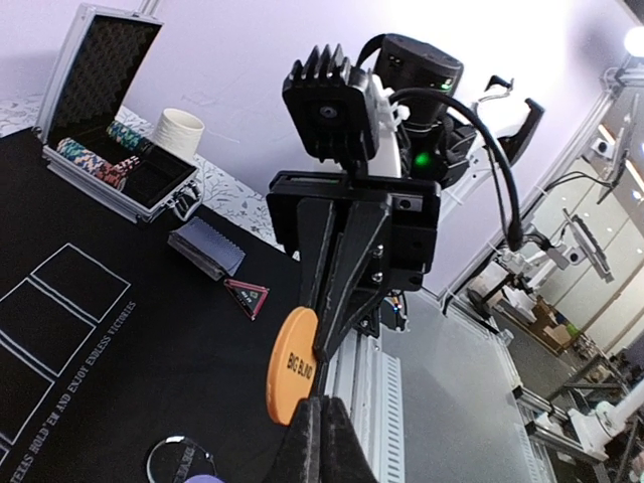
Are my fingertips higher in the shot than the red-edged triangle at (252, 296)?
No.
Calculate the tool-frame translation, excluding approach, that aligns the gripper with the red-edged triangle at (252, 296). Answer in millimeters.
The gripper should go 93 mm to the left and 181 mm down.
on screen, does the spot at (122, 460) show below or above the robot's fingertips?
The spot at (122, 460) appears below the robot's fingertips in the picture.
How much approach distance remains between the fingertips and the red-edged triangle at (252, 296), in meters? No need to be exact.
0.31 m in the pointing direction.
